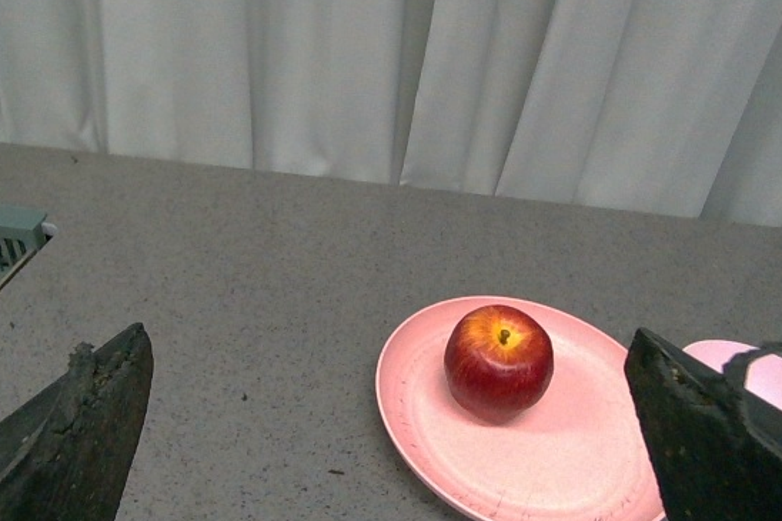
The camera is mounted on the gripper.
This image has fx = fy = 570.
<question>How far away from the fingertips is the plate at column 558, row 476? [meters] Roughly is fine.</question>
<answer>0.37 m.</answer>
<question>Say how the jaws should travel, in their own frame, to arrive at the apple at column 498, row 357. [meters] Roughly is fine.</question>
<answer>0.11 m to the right, 0.21 m down, 0.23 m forward.</answer>
